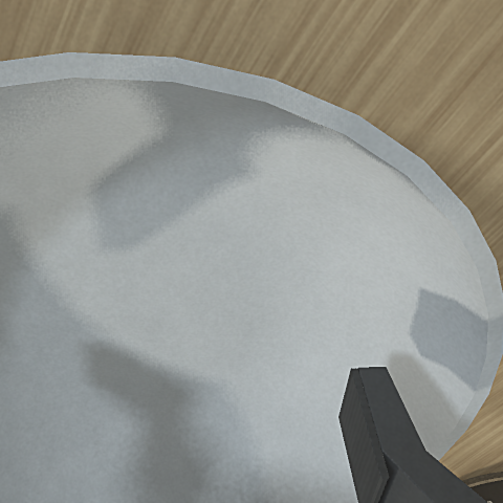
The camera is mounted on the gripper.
Q: Compute the distance between the fingertips and the bowl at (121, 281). [cm] Answer in a sentence.
A: The gap between the jaw tips and the bowl is about 2.9 cm.
Q: Compute the distance between the fingertips and the point at (162, 462). [cm] Answer in a sentence.
A: The gap between the jaw tips and the point at (162, 462) is about 5.6 cm.
Q: Compute the distance between the fingertips and the point at (349, 195). [cm] Answer in a sentence.
A: The gap between the jaw tips and the point at (349, 195) is about 5.6 cm.
